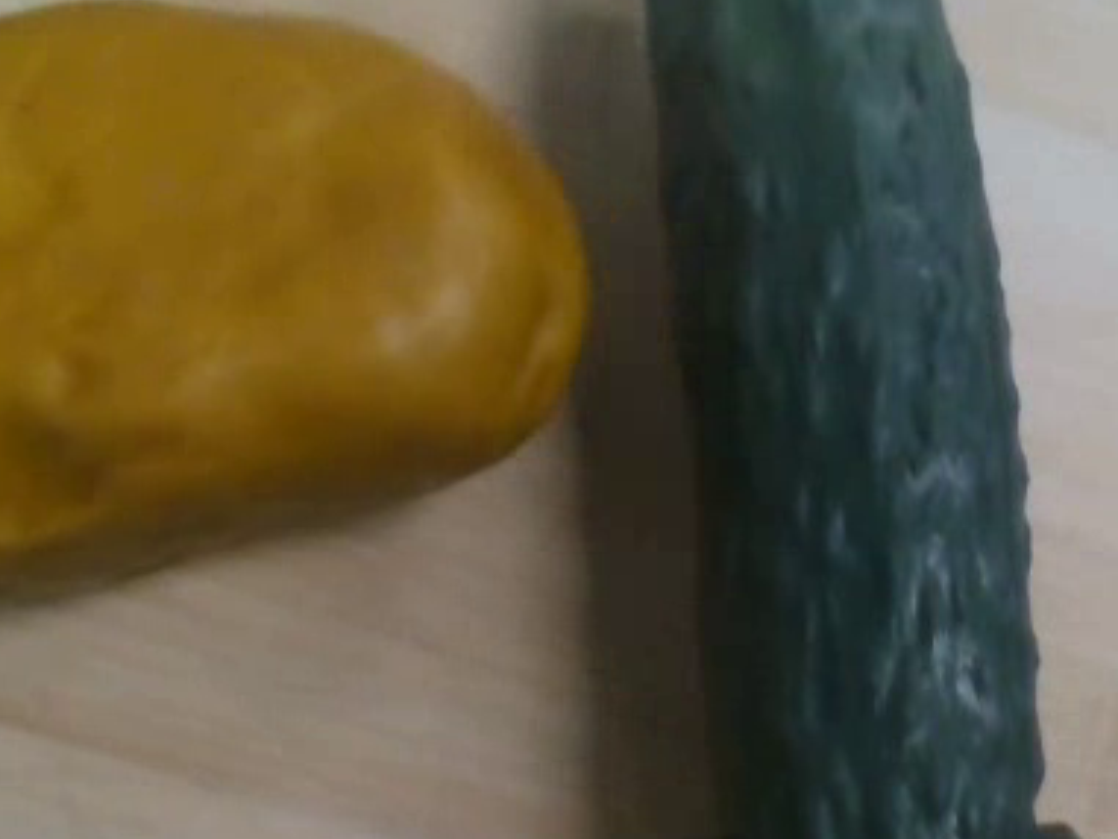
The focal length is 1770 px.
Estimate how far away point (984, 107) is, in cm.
24.2
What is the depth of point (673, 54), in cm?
18.6
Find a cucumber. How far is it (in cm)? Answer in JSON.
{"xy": [840, 309], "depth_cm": 17.0}
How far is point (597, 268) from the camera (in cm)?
22.9
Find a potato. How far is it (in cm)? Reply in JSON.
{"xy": [104, 280], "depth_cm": 16.9}
